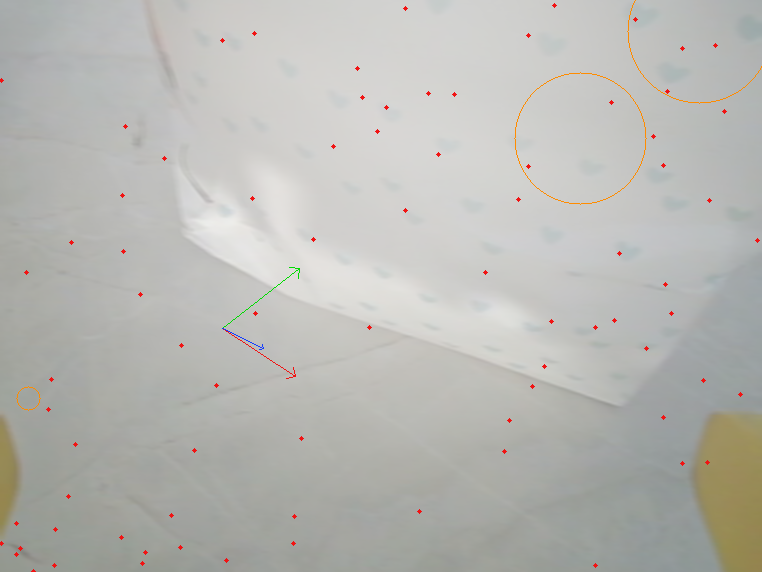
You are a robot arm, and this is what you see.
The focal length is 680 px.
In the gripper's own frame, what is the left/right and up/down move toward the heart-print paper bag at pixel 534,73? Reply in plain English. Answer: 2.3cm to the right and 4.8cm up, then it's aligned.
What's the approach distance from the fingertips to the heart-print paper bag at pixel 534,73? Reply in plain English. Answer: 1.7cm along the approach axis.
